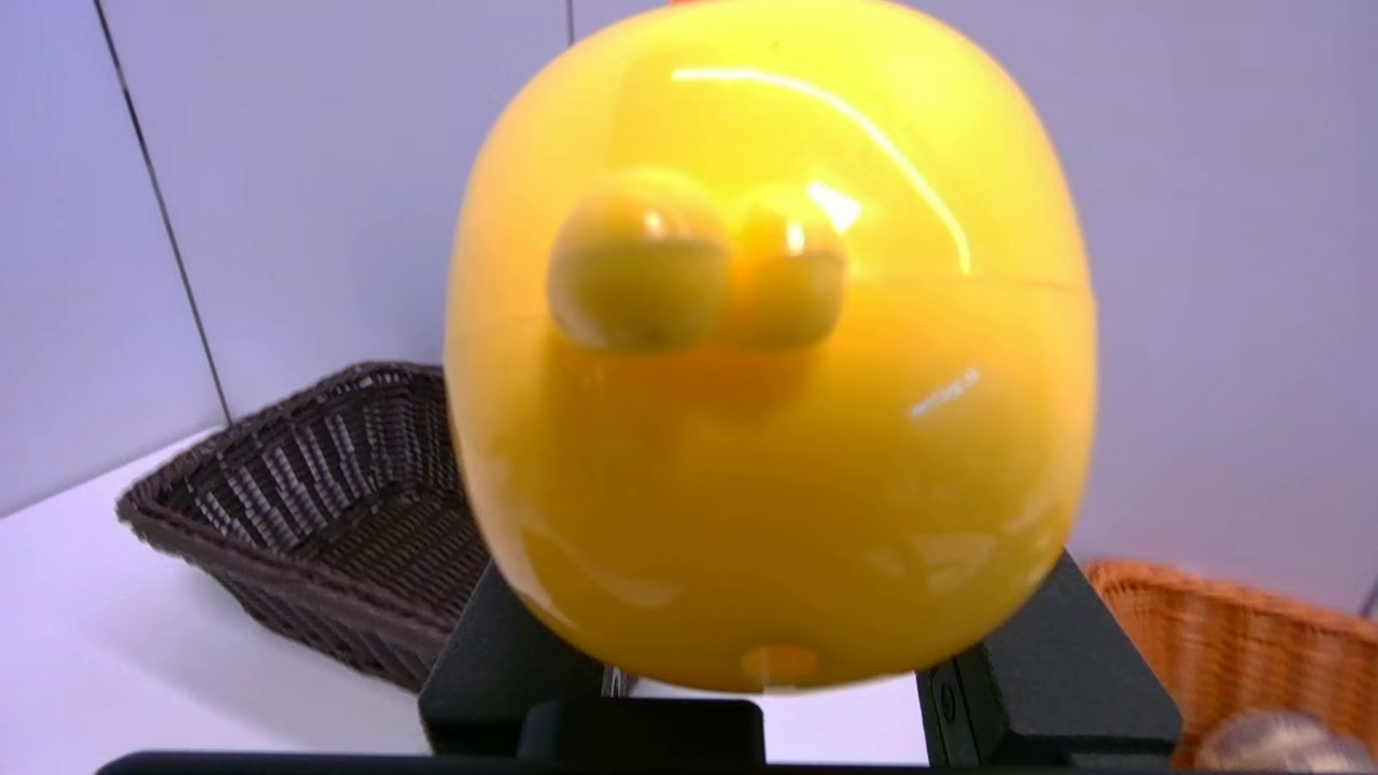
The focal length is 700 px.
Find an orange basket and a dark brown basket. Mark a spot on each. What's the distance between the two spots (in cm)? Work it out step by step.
Orange basket: pixel (1246, 649), depth ≈ 32.9 cm
Dark brown basket: pixel (308, 504), depth ≈ 46.1 cm
Difference in the image plane ≈ 51.9 cm
Depth difference = 46.1 - 32.9 = 13.2 cm
Total distance = sqrt(difference in the image plane^2 + depth difference^2) = sqrt(51.9^2 + 13.2^2) = 53.6 cm
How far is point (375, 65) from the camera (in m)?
0.443
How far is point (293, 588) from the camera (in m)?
0.305
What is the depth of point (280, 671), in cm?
40.7
